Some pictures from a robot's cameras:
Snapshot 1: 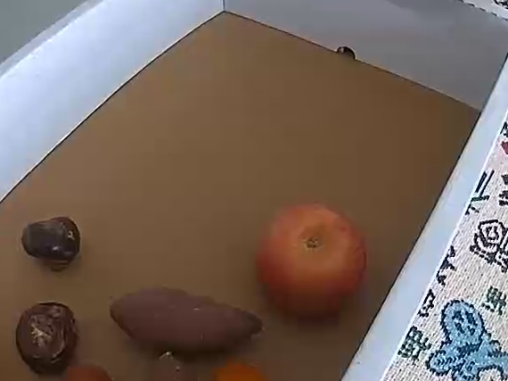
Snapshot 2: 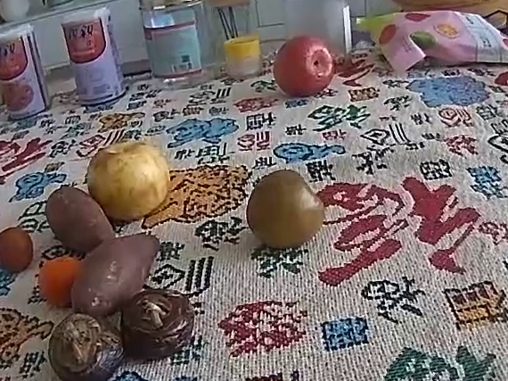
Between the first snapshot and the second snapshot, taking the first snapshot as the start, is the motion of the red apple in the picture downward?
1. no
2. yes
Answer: 1.
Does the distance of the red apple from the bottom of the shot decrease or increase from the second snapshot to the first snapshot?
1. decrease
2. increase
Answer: 1.
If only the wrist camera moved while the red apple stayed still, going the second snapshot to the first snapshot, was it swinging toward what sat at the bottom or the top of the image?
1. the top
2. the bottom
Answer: 1.
